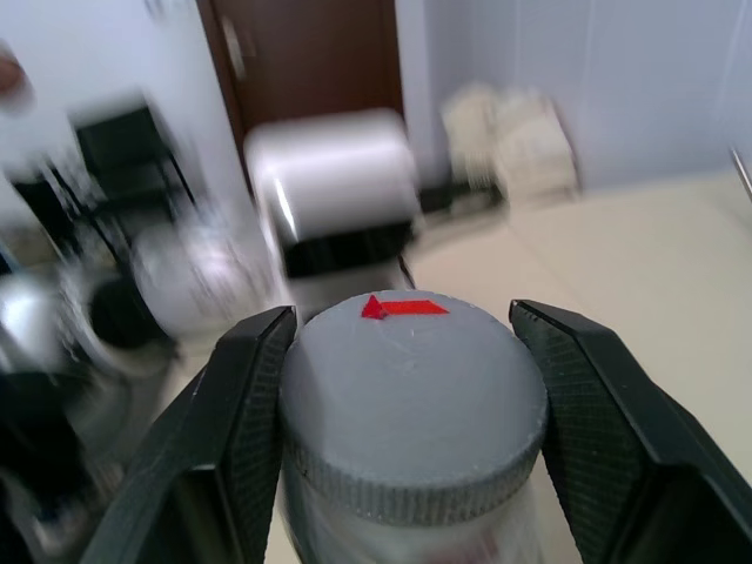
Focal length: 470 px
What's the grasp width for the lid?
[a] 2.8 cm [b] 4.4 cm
b
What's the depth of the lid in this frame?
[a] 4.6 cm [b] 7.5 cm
b
